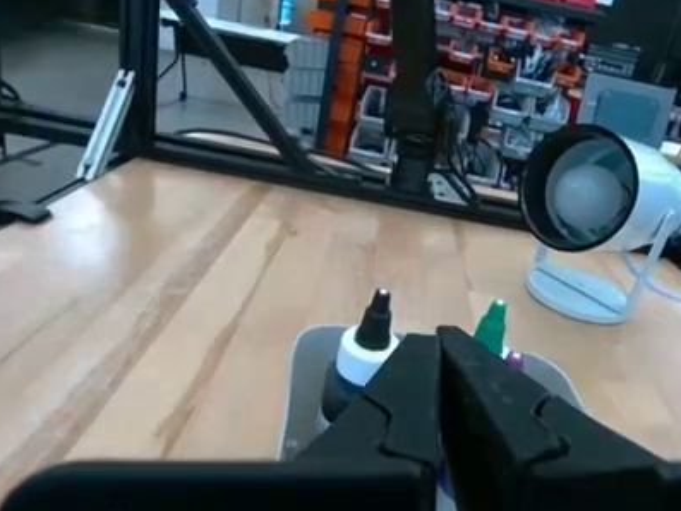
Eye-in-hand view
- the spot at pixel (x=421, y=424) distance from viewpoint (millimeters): 67
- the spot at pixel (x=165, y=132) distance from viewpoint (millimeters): 771
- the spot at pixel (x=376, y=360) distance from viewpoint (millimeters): 233
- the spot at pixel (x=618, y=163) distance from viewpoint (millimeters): 459
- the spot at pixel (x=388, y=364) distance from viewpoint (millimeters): 87
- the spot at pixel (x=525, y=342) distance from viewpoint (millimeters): 458
